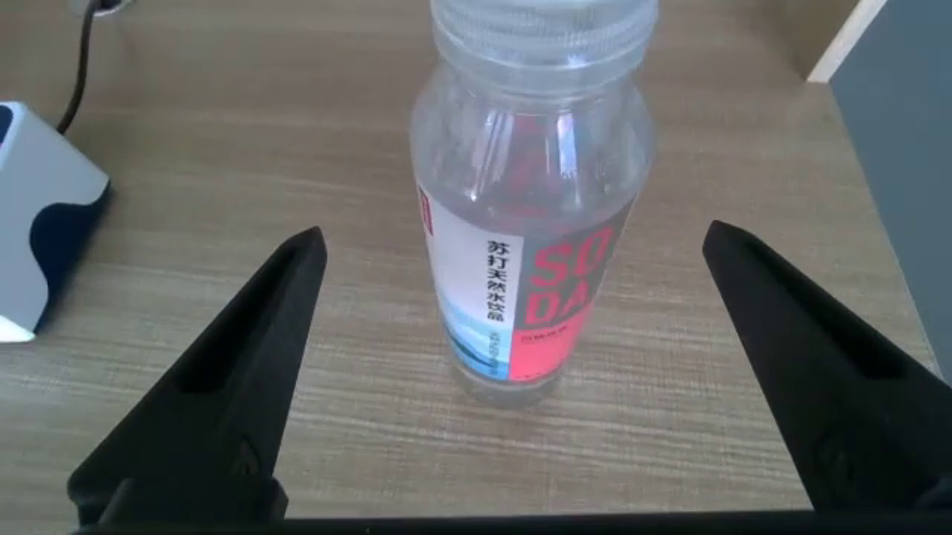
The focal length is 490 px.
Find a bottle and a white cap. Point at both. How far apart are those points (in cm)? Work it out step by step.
Bottle: pixel (533, 128), depth: about 8.9 cm
White cap: pixel (543, 46), depth: about 7.7 cm
Offset in the image plane: about 1.0 cm
Depth offset = 8.9 - 7.7 = 1.2 cm
Total distance = sqrt(offset in the image plane^2 + depth offset^2) = sqrt(1.0^2 + 1.2^2) = 1.6 cm
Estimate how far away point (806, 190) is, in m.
0.294
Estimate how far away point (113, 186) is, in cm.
30.5
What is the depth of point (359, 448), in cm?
21.8
